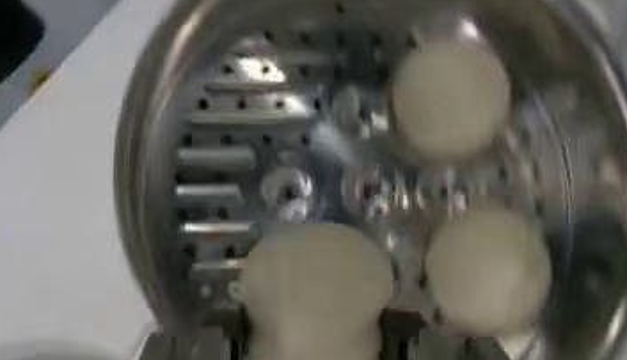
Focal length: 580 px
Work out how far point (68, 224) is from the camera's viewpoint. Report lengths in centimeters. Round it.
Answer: Around 47 cm.
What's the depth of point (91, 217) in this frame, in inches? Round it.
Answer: Approximately 19 in.
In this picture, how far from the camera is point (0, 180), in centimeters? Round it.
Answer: 47 cm, roughly.
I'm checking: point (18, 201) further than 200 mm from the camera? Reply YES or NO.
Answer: YES
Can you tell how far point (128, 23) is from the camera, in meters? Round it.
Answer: It's 0.51 m away.
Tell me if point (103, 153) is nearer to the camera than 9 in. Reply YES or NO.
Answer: NO
